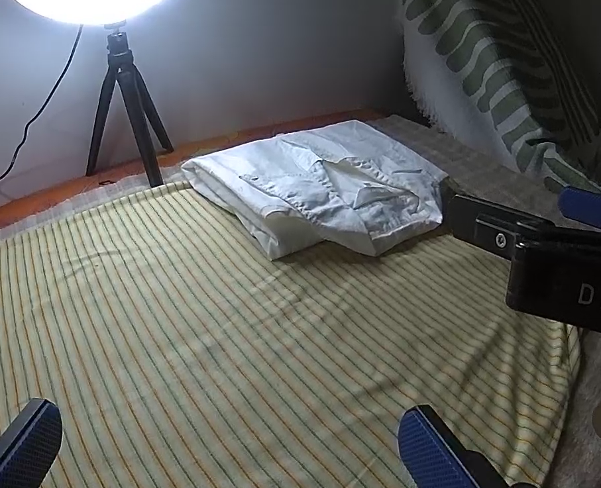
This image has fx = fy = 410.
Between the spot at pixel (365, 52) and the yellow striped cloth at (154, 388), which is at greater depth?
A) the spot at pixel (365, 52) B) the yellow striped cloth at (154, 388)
A
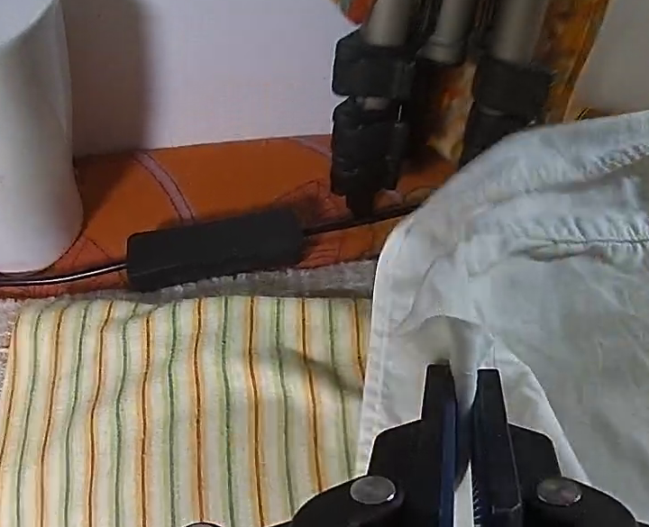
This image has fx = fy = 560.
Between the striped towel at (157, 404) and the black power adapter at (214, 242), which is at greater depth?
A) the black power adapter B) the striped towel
A
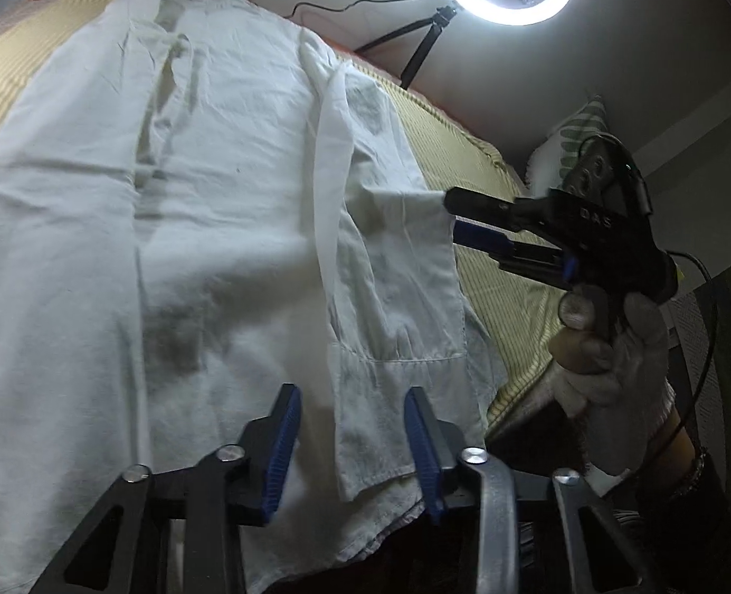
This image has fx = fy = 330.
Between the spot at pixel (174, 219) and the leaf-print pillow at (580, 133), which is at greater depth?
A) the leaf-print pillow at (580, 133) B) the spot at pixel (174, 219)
A
